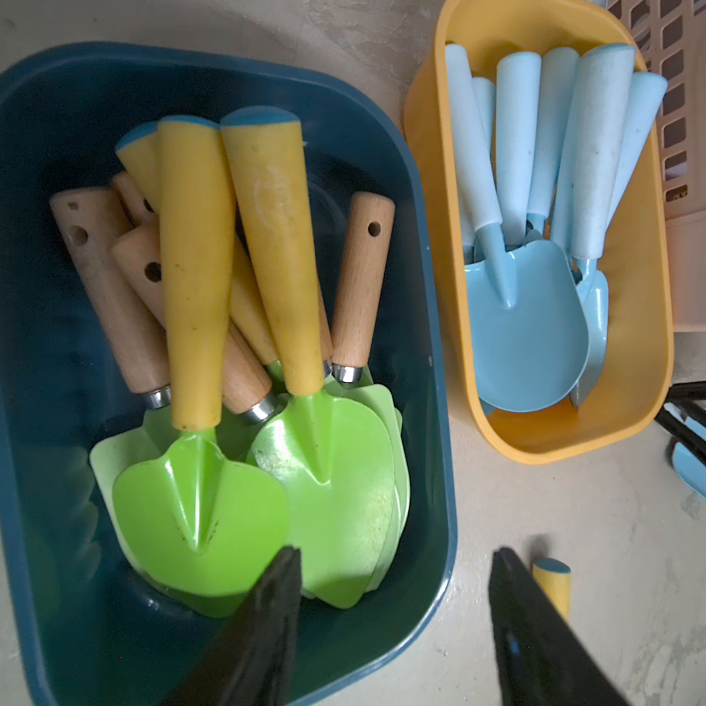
How far to the side of the end effector does the dark blue storage box @ (x=1, y=342) lie? Measure in cm. Return JSON. Use signs: + is right.
=> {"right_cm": -13}
Does aligning the hand with the yellow box @ (x=648, y=342) involve moving right? Return JSON.
=> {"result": true}
Advance the TCP 8.9 cm along its approach direction: would it remain short of the dark blue storage box @ (x=1, y=342)? Return JSON.
=> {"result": false}
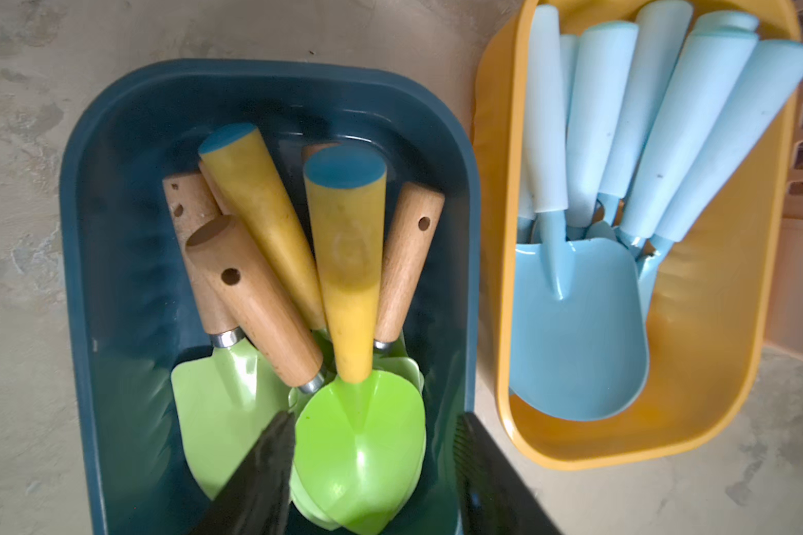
How far to the side of the end effector does the yellow box @ (x=734, y=281) lie? Measure in cm. Return JSON. Use signs: + is right.
=> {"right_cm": 21}
Does aligning the hand with the dark teal box @ (x=78, y=254) involve moving right? Return JSON.
=> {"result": false}
Advance the TCP 2 cm along its approach direction: would it remain short of the dark teal box @ (x=78, y=254)? Return JSON.
=> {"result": true}
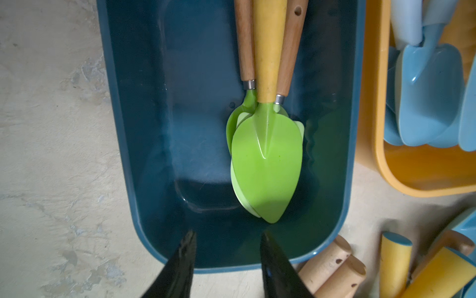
How far to the side of the end effector does the dark blue bin @ (x=129, y=128) lie? Measure in cm. Return JSON. Count right as positive.
=> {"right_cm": -7}
Advance the TCP 3 cm along its approach direction: would it remain short of the dark blue bin @ (x=129, y=128)? Return JSON.
=> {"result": true}
